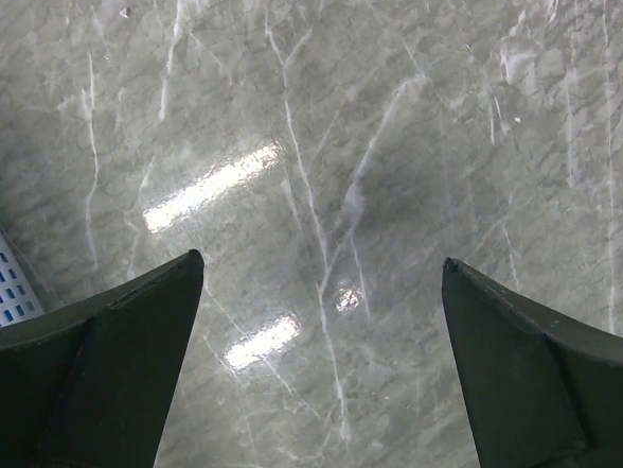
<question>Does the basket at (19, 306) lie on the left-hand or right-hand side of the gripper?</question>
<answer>Left</answer>
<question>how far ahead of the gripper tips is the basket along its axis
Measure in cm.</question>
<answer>Roughly 2.5 centimeters</answer>
